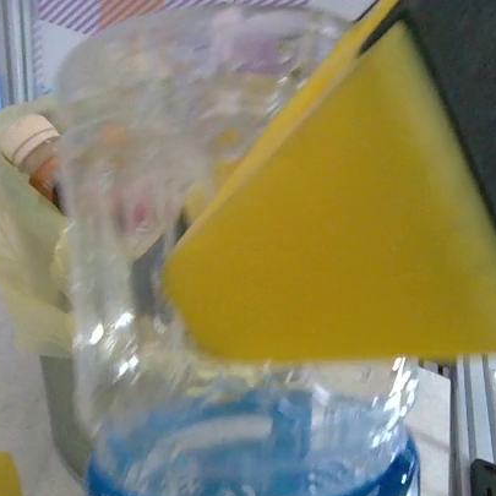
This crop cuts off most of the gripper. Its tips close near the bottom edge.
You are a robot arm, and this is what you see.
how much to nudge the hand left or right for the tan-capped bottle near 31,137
Left by 0.128 meters.
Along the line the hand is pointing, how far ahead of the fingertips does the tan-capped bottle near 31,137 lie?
Approximately 0.216 meters.
